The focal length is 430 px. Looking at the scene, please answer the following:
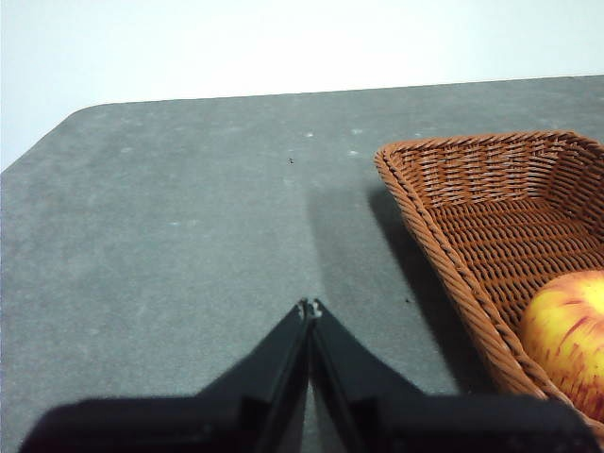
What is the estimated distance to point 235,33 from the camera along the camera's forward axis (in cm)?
68.0

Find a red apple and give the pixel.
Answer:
(570, 335)

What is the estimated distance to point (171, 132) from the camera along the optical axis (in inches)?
23.24

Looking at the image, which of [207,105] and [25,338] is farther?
[207,105]

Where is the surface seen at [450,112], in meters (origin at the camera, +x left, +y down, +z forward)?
(-0.205, -0.166, 0.625)

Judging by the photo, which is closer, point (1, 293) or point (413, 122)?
point (1, 293)

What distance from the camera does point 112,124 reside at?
63.0 cm

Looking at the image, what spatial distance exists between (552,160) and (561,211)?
48 millimetres

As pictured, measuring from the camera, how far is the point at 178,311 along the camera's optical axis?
0.968 feet

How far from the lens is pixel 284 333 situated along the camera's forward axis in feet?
0.346

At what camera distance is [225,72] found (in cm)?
70.9

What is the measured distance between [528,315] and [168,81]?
66.6cm

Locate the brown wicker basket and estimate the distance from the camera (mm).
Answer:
[491,218], 364 mm

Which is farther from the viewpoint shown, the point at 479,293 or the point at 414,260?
the point at 414,260

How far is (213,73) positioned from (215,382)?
0.700 meters

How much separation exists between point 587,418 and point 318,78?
661 millimetres

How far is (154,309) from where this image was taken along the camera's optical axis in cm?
29.8

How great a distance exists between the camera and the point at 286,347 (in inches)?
3.87

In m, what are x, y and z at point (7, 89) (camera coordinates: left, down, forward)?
(0.484, -0.221, 0.686)
